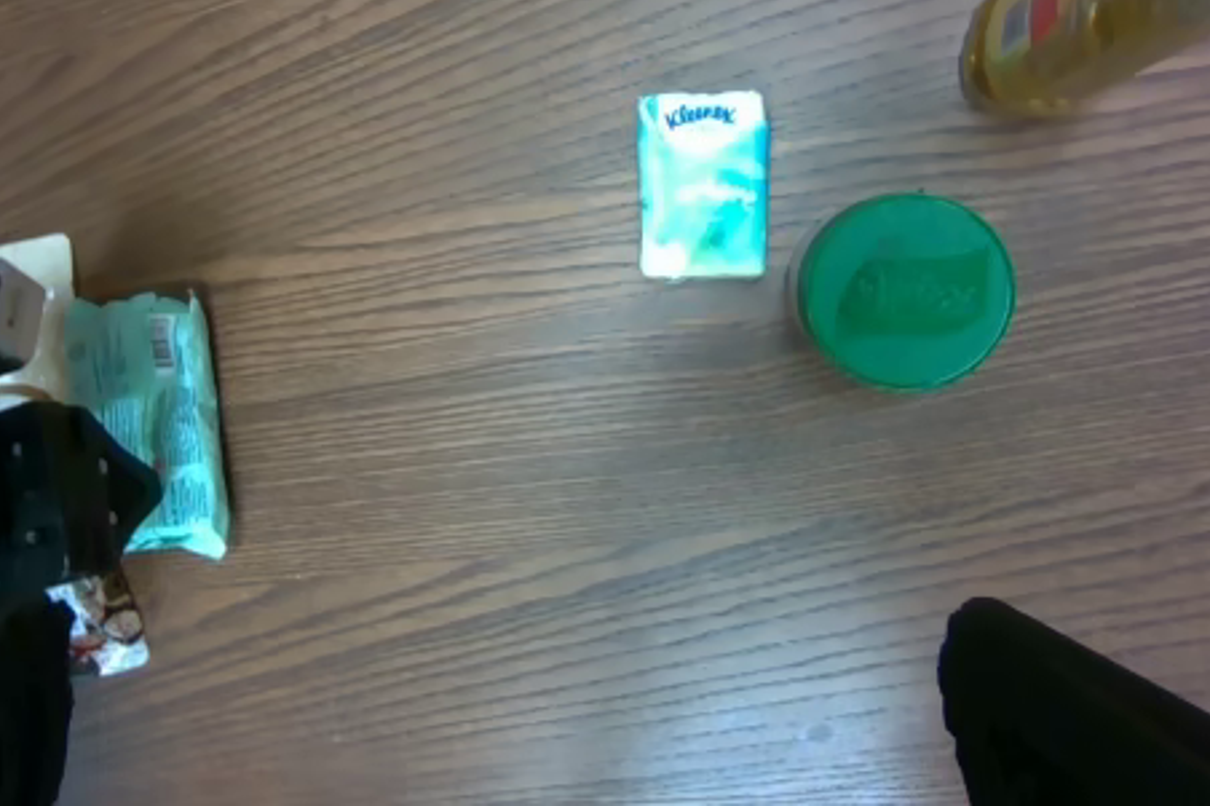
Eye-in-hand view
<question>After turning the printed photo 180 degrees, which side of the green-lidded jar is the tissue pack on, right or left?</question>
<answer>Right.</answer>
<question>If the image were mirrored left-to-right, which side would the tissue pack be on relative to the green-lidded jar, left or right?</question>
<answer>Right.</answer>
